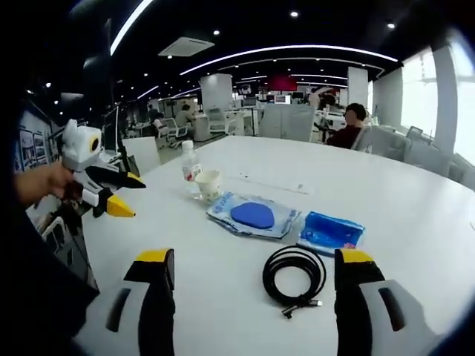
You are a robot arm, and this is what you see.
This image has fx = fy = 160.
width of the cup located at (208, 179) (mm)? 59
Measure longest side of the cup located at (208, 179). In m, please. 0.091
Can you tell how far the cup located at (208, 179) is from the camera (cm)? 42.6
